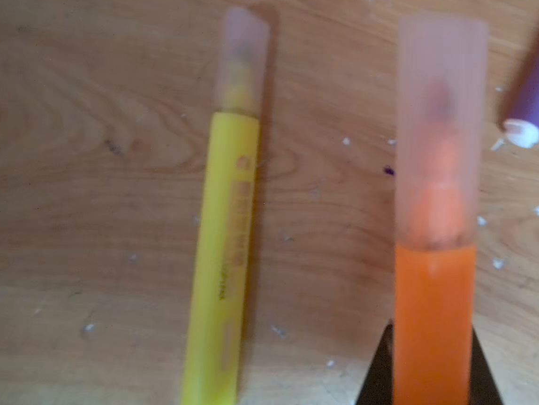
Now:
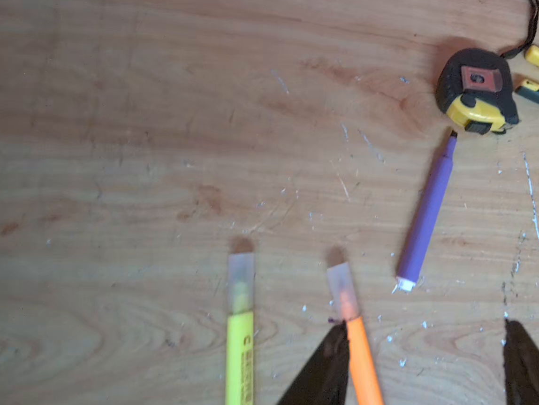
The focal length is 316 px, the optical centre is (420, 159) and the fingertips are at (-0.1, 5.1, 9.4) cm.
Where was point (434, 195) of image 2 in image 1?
out of view
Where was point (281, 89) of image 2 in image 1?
out of view
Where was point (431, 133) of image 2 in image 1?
out of view
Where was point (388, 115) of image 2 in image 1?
out of view
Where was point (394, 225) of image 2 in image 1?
[506, 43]
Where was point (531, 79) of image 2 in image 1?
out of view
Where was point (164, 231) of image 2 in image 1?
out of view
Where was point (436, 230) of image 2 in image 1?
out of view
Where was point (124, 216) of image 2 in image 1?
out of view
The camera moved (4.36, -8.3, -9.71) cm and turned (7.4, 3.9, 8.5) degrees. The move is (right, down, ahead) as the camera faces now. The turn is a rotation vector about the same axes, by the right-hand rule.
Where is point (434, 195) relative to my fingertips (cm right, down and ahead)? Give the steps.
Same point in image 1: out of view, so can't triangulate
Depth by eye ≈ 25.0 cm
Right of the camera ≈ 1.1 cm
Down from the camera ≈ 2.6 cm
Offset = (right, down, depth) − fingertips = (1.1, 2.6, 25.0) − (-0.1, 5.1, 9.4) = (1.2, -2.5, 15.6) cm
Between the fingers? no
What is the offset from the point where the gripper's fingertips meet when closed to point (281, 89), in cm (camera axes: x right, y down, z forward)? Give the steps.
Same point in image 1: out of view, so can't triangulate
Depth by eye ≈ 25.6 cm
Right of the camera ≈ -11.3 cm
Down from the camera ≈ -5.3 cm
Offset = (right, down, depth) − fingertips = (-11.3, -5.3, 25.6) − (-0.1, 5.1, 9.4) = (-11.2, -10.4, 16.2) cm
Between the fingers? no
